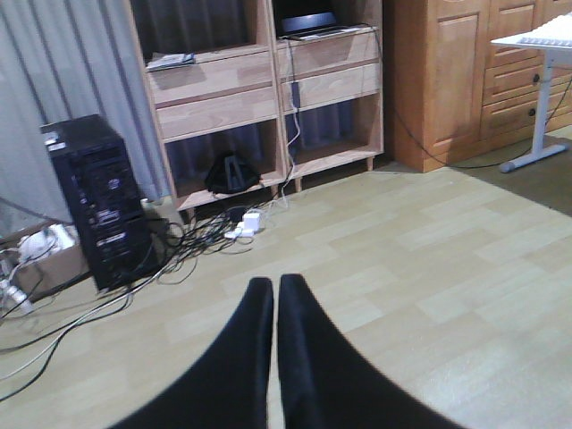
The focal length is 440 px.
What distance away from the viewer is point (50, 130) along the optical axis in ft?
6.101

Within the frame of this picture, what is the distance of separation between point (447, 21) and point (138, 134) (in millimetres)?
1638

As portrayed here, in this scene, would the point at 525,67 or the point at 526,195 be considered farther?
the point at 525,67

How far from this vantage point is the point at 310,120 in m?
2.661

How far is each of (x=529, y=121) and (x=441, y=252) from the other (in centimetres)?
137.3

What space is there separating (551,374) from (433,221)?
33.91 inches

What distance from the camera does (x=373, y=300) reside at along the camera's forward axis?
5.061ft

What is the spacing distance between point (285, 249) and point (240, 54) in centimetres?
88.5

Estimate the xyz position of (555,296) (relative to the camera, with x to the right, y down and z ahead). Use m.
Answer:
(0.904, 0.327, 1.451)

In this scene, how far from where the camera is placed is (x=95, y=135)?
1.701 m

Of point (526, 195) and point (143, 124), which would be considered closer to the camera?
point (526, 195)

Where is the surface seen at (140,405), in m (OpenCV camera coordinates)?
(-0.385, 0.595, 1.267)

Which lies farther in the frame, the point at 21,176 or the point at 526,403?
the point at 21,176

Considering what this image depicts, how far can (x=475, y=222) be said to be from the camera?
1.920 m

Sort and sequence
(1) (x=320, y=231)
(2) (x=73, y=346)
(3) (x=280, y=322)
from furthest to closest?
(1) (x=320, y=231) > (2) (x=73, y=346) > (3) (x=280, y=322)

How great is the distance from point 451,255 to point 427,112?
86.8 centimetres

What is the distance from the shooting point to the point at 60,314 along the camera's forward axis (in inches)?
67.05

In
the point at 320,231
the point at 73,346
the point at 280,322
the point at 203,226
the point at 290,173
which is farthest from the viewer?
the point at 290,173

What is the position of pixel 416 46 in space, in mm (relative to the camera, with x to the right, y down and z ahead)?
(683, -730, 2186)

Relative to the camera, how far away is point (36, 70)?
2077 mm

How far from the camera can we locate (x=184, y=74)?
191.8 centimetres

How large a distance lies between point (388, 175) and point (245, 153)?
0.815 m

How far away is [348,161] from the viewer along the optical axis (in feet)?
7.984
